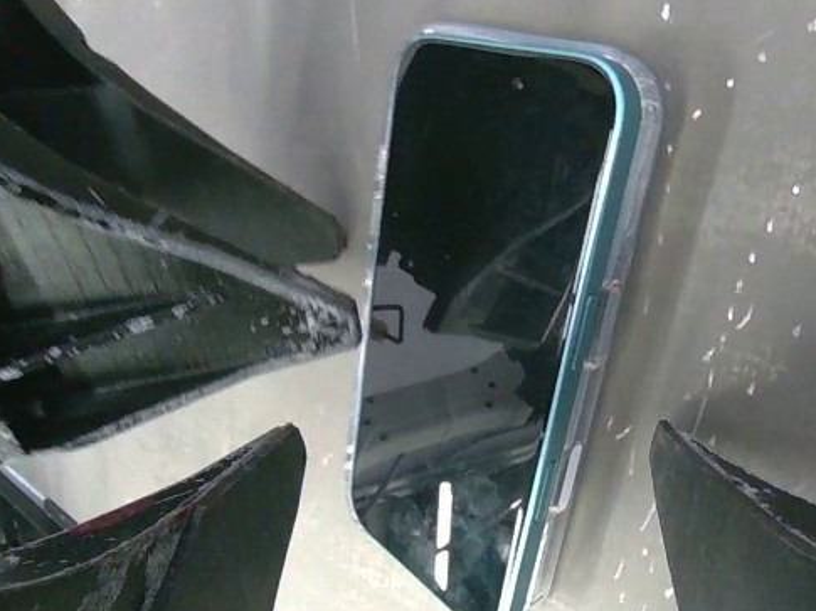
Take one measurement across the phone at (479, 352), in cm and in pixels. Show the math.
Physical span ≈ 14.5 cm
Edge pixels: (434, 592), (540, 38)
Span in pixels = √((540 - 434)² + (592 - 38)²) = 564 px
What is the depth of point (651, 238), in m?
0.149
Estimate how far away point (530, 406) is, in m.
0.156
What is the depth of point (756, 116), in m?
0.131
